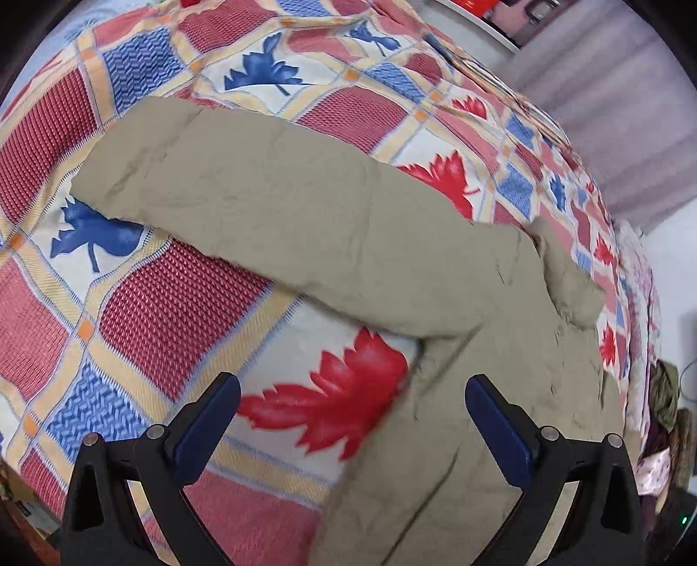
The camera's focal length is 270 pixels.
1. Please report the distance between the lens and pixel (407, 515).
It's roughly 6.2 inches from the lens.
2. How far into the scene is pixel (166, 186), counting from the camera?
The camera is 6.6 inches from pixel (166, 186).
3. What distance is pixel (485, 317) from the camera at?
I'd estimate 9.5 inches.
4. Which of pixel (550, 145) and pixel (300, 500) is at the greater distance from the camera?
That would be pixel (550, 145).
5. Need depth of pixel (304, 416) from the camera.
Depth: 7.2 inches.
